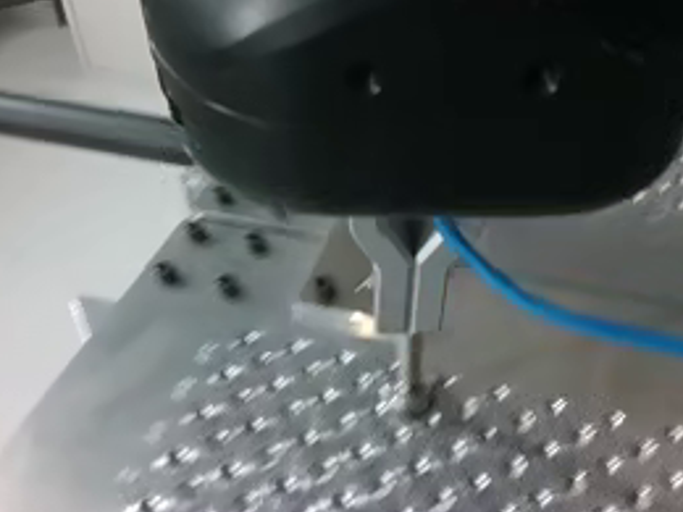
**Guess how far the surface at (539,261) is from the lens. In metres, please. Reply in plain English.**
Looking through the camera, the surface at (539,261) is about 0.349 m away.

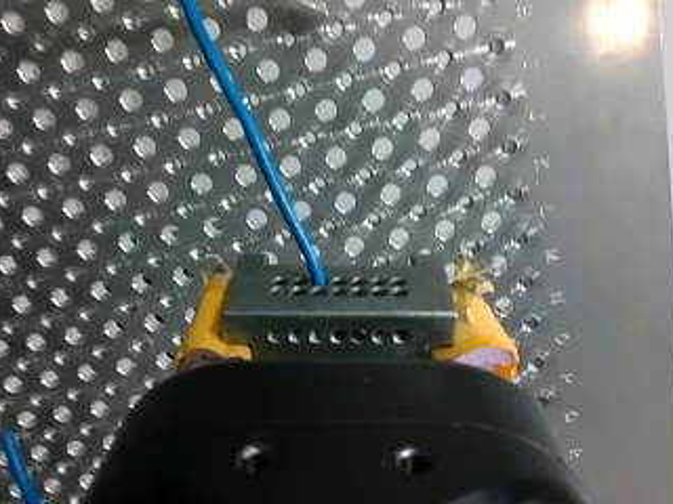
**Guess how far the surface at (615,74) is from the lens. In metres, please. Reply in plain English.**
Looking through the camera, the surface at (615,74) is about 0.277 m away.

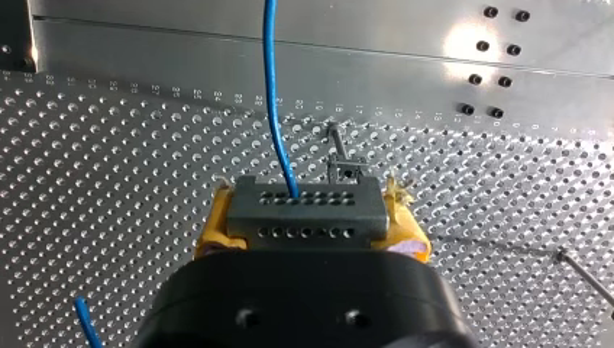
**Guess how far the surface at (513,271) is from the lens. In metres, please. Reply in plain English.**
Looking through the camera, the surface at (513,271) is about 0.561 m away.

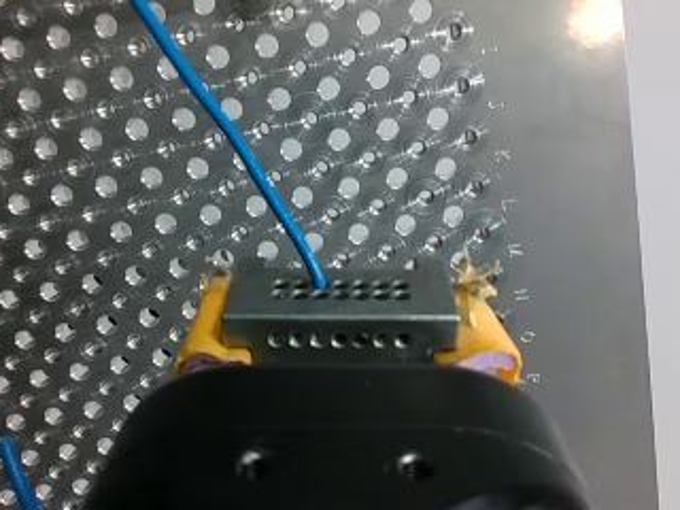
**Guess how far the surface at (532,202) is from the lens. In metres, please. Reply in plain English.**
Looking through the camera, the surface at (532,202) is about 0.290 m away.

